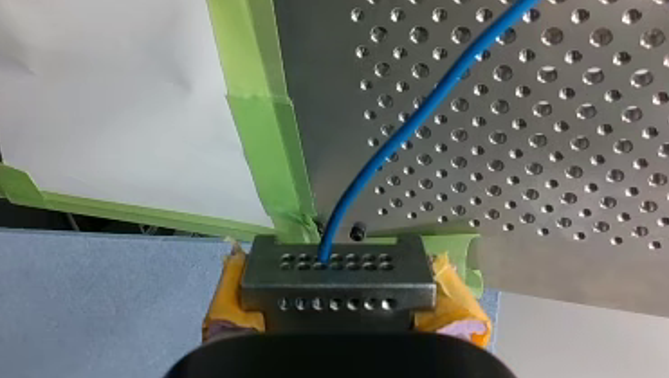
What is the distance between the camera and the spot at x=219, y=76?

13.0 inches

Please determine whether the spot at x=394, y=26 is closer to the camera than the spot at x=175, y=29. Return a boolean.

True

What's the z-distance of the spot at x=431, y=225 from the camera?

14.3 inches

